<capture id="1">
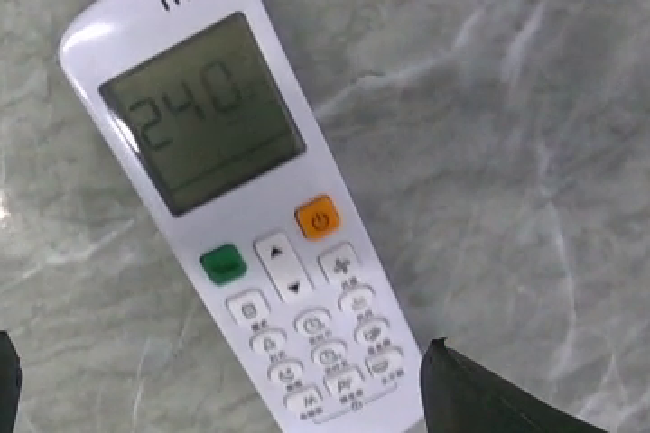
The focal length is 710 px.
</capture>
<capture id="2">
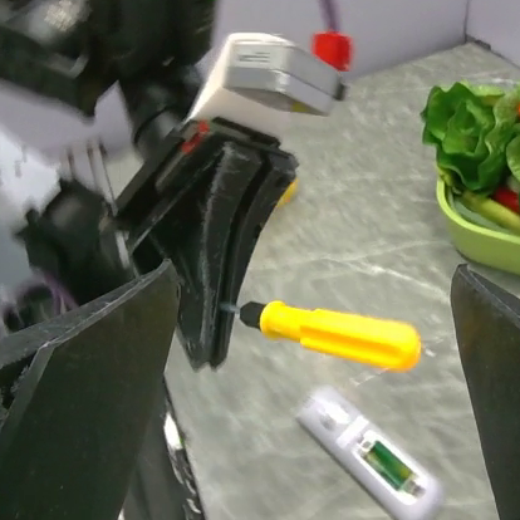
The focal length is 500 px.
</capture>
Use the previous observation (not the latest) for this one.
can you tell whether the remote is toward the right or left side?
left
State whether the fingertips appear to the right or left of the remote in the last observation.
left
